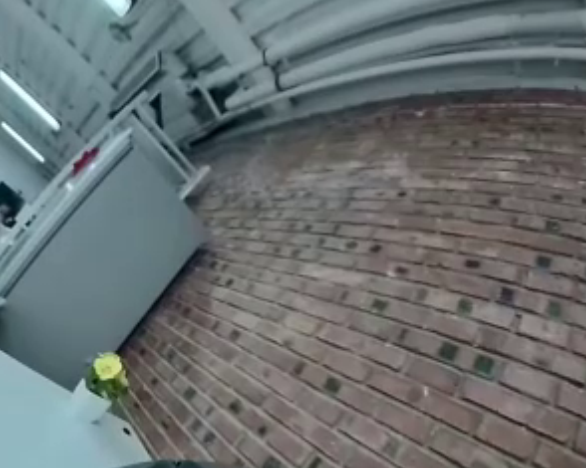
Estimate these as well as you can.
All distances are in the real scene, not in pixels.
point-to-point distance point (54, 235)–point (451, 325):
46.1 in.
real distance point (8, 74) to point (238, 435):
203.4 in.
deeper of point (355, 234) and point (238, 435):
Point (355, 234).
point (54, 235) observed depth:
31.7 in.
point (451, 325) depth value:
27.5 in.
